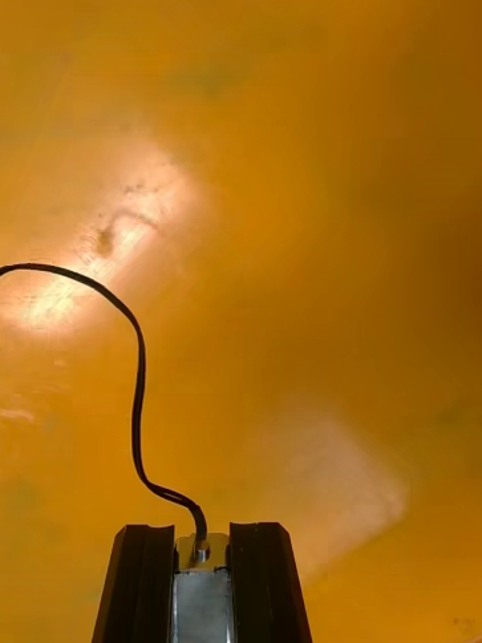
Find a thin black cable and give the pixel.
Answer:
[137,416]

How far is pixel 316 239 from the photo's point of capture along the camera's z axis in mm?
123

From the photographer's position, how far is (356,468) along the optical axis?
145 mm

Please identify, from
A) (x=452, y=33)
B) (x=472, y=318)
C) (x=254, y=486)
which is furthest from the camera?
(x=254, y=486)

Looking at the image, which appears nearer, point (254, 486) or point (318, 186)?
point (318, 186)

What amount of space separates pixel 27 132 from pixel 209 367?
7.2 centimetres

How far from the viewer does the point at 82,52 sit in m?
0.110

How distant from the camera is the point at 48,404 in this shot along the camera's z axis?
0.469 feet

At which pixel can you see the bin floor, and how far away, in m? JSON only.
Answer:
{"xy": [343, 150], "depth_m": 0.116}

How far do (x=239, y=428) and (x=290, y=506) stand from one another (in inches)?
1.13

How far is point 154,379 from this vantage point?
13.8cm

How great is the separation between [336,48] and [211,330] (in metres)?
0.070

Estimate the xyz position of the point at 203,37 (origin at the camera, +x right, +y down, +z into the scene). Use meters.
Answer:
(-0.008, -0.061, 0.108)

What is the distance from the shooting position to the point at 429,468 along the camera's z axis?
0.144 meters

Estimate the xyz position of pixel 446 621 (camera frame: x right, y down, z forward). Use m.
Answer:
(0.061, 0.089, 0.163)

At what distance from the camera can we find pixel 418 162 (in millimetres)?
116

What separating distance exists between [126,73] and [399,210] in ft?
0.225

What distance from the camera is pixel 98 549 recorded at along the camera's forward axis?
160 mm

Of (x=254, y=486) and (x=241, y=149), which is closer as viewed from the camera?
(x=241, y=149)
